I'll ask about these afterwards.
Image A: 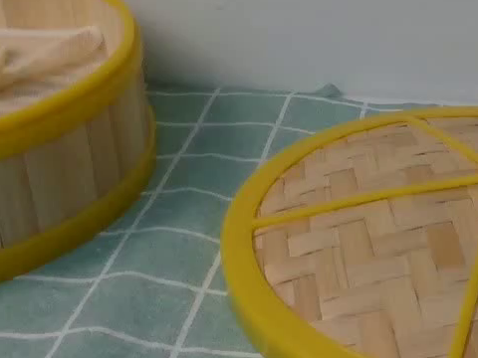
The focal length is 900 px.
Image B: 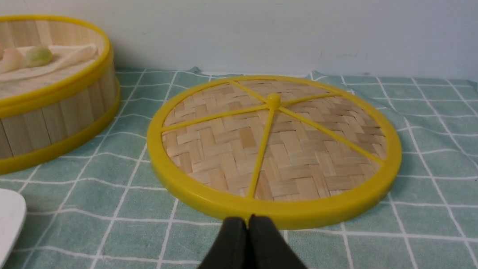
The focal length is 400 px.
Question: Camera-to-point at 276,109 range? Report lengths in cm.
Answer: 41.1 cm

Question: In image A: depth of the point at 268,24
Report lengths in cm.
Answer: 57.3 cm

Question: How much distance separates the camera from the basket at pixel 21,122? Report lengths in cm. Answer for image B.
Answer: 36.4 cm

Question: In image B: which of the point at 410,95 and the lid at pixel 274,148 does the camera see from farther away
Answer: The point at 410,95

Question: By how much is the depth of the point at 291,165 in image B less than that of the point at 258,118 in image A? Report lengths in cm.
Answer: 19.9 cm

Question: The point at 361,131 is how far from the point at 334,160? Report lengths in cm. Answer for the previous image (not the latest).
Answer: 3.9 cm

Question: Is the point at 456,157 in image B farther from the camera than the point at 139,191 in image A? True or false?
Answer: False

